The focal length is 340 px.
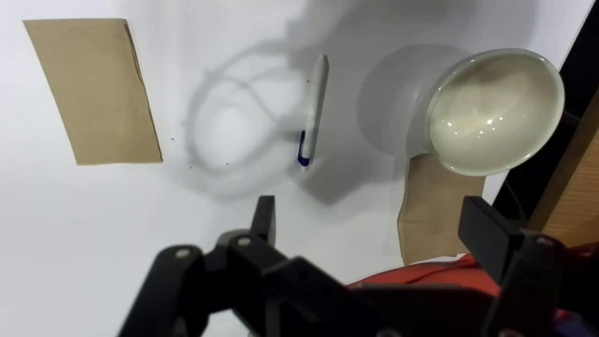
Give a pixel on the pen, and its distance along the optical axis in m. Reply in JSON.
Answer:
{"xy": [315, 107], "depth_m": 0.392}

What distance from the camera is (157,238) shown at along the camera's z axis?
19.29 inches

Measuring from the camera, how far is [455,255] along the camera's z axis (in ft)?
1.64

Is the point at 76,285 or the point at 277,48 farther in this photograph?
the point at 76,285

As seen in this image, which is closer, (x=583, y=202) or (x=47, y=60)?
(x=47, y=60)

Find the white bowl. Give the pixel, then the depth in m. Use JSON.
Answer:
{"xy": [495, 107], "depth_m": 0.387}

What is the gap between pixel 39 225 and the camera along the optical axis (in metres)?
0.48

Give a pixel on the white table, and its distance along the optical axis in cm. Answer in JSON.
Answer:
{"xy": [84, 224], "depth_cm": 47.5}

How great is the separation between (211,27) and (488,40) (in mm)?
288

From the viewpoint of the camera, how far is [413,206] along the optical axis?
0.46m

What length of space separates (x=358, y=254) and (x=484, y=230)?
0.38 meters

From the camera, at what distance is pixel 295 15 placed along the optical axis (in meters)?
0.34

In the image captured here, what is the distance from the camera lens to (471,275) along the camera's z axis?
477 mm

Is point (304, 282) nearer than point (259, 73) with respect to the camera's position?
Yes

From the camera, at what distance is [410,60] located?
36.7cm

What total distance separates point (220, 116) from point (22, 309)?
0.50 meters

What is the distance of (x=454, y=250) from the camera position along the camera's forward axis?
19.51 inches

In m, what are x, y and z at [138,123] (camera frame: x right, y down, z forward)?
(-0.189, -0.053, 0.395)

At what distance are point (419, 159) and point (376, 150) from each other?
2.20 inches

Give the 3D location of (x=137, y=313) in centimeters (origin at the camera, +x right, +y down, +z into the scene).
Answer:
(-4.0, 3.5, 8.4)
